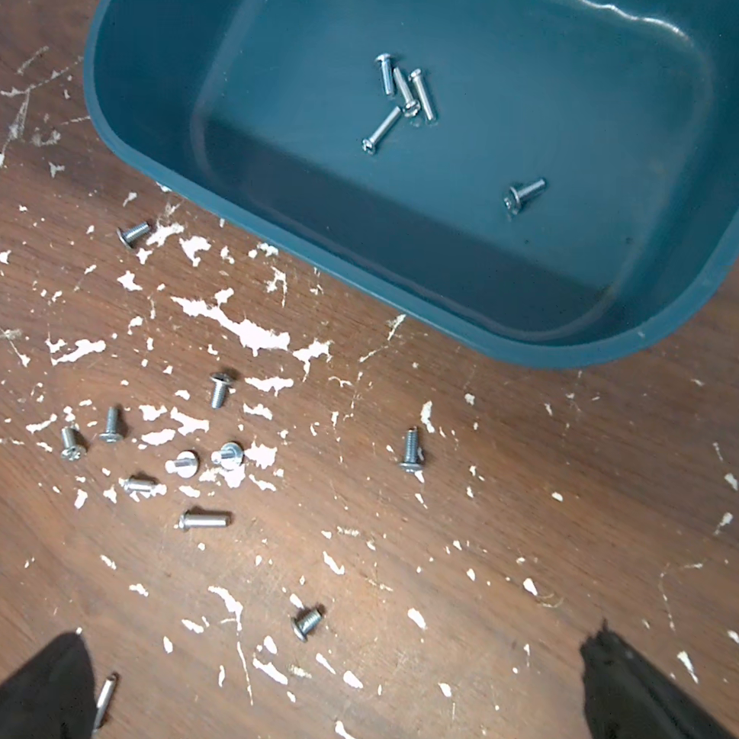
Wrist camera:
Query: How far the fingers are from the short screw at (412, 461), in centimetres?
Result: 12.8 cm
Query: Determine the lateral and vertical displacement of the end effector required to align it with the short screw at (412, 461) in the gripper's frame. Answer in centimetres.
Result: right: 3.3 cm, then down: 4.0 cm
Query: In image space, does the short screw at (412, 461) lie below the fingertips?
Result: no
